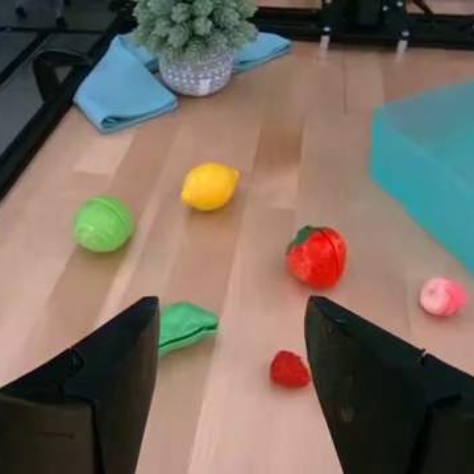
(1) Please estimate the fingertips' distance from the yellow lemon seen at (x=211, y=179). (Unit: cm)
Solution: 28.1
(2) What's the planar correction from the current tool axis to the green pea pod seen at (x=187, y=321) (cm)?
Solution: left: 1.7; down: 10.0
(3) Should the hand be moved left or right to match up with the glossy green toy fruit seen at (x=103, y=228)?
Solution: left
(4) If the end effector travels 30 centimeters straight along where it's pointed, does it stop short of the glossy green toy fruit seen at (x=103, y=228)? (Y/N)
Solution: N
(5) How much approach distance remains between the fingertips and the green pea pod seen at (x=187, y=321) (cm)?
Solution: 16.7
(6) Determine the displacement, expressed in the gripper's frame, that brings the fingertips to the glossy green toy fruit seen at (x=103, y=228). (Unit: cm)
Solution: left: 8.8; down: 5.5; forward: 24.0
